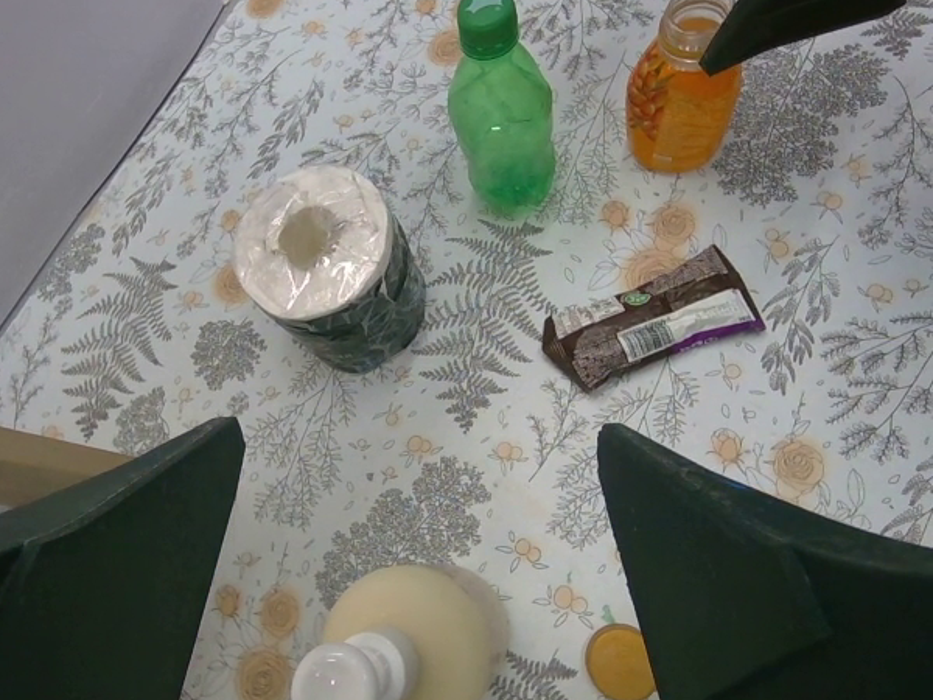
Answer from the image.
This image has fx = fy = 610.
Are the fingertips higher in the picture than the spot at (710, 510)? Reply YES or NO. YES
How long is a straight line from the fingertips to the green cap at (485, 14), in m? roughly 0.245 meters
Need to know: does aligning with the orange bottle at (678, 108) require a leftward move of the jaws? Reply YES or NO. NO
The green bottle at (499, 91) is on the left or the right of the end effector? right
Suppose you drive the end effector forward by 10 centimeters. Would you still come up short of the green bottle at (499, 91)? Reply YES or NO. YES
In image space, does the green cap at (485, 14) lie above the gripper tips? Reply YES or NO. YES
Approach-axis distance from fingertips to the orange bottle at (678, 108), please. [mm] roughly 274 millimeters
